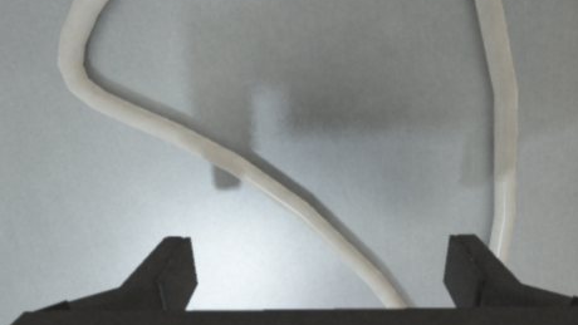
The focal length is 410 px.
Which direction and how far sideways to align the fingertips with the surface at (x=380, y=30)? Round it.
right by 0.02 meters
fingers to the surface at (x=165, y=1) how far
1. 0.09 meters
2. 0.05 meters
1
Gripper needs to face the surface at (x=246, y=15). What's the shift across and up/down?
1. left by 0.02 meters / down by 0.06 meters
2. right by 0.02 meters / down by 0.06 meters
3. left by 0.02 meters / up by 0.06 meters
4. right by 0.02 meters / up by 0.06 meters
3
After a 0.01 meters push forward along its pointing axis, is the end effector still shy of the surface at (x=246, y=15)?
1. No
2. Yes
2
What vertical jog, in the gripper's frame, puts the fingertips in line with the surface at (x=380, y=30)?
1. down by 0.06 meters
2. up by 0.06 meters
2
